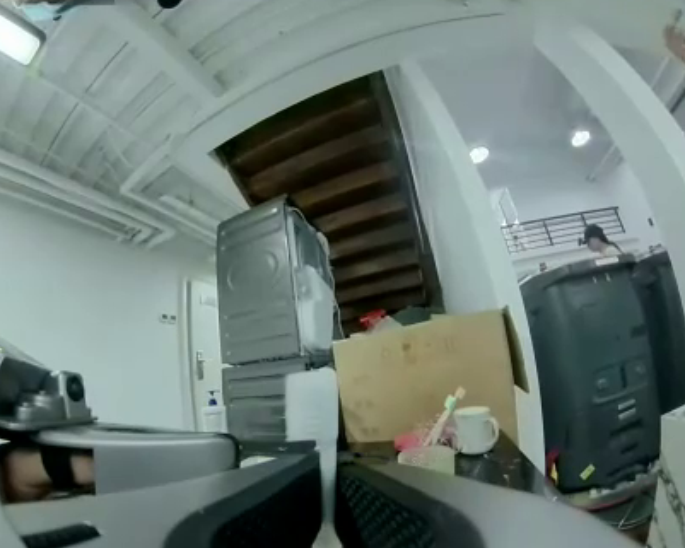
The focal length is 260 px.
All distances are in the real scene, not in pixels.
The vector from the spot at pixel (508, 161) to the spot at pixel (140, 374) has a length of 547 centimeters.
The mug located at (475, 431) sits 44 centimeters from the camera.
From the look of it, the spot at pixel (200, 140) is 154 centimeters from the camera.
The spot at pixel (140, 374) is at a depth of 186 centimeters.
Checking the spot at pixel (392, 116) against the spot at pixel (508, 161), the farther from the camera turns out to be the spot at pixel (508, 161).
